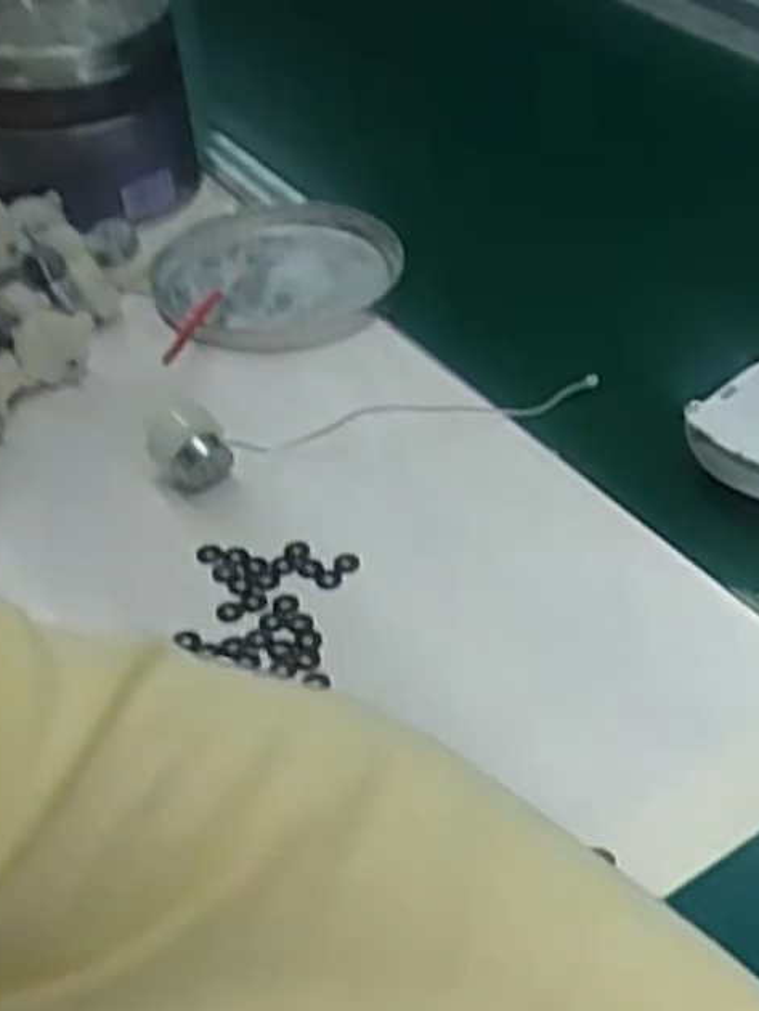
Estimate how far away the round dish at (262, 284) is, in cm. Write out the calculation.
Edge pixels: (151, 295), (405, 259)
Real size ≈ 13.7 cm
Apparent size = √((405 − 151)² + (295 − 259)²) = 257 px
Focal length ≈ 1210 px
Depth = focal length × real size ÷ apparent size = 1210 × 13.7 ÷ 257 = 64.5 cm
